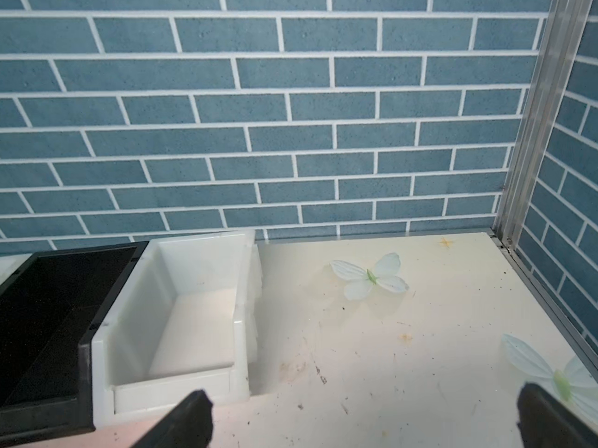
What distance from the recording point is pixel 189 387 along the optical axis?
0.30 m

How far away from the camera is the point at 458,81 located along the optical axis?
40.0 centimetres

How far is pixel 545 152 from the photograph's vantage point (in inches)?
16.47

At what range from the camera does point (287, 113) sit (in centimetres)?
45.8

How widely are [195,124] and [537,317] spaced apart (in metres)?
0.52

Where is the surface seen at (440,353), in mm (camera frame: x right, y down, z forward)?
(159, 135, 327)

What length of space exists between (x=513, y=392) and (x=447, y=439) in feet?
0.28

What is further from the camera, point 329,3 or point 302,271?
point 302,271

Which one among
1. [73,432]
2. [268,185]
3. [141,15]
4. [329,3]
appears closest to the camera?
[73,432]

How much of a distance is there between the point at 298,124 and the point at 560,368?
0.43 metres

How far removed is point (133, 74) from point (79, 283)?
0.25 m

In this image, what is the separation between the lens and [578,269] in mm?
374

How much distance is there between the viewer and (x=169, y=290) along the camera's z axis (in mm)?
425

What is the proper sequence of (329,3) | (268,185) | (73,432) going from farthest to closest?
1. (268,185)
2. (329,3)
3. (73,432)

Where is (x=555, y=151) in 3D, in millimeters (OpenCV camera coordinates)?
(381, -101, 401)

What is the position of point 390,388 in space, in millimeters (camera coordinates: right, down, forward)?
(94, 156, 307)

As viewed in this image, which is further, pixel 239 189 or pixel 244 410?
pixel 239 189

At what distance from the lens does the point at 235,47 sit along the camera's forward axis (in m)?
0.42

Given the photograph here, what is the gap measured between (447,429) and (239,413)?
19.5cm

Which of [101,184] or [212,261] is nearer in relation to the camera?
[212,261]

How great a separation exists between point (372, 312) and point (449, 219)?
0.765 ft

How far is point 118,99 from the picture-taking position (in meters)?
0.47

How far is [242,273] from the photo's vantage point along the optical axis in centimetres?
35.3
